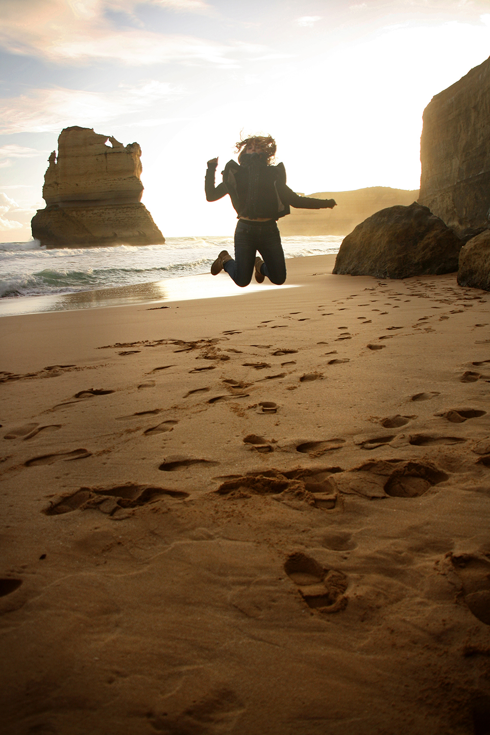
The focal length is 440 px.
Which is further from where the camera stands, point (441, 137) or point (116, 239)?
point (116, 239)

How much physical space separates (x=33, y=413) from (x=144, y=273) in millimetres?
10543

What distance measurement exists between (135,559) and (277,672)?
0.51 meters

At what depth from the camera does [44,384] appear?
9.45 feet

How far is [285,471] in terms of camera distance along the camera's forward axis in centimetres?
169

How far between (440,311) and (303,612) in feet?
13.6

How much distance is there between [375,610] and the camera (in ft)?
3.54

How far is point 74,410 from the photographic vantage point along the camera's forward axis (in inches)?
93.7

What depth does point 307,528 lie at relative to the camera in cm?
138

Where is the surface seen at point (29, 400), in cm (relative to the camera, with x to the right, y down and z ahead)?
(-126, 19, 257)

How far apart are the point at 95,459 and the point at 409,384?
1.69 m

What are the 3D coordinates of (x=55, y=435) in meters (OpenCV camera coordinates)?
(-0.89, 0.32, 2.08)

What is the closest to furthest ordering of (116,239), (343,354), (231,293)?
(343,354) < (231,293) < (116,239)

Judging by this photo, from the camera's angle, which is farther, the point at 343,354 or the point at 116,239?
the point at 116,239

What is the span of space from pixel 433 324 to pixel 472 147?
53.2 feet

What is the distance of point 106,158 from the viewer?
30.8 meters

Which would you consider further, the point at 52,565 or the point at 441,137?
the point at 441,137

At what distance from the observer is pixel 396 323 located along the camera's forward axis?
4066mm

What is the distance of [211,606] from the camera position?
1104 millimetres

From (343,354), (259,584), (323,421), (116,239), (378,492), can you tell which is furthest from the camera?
(116,239)

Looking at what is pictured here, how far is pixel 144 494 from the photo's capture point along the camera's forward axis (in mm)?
1571

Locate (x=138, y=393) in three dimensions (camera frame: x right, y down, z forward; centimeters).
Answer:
(-63, 15, 259)

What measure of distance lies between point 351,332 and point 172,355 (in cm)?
155
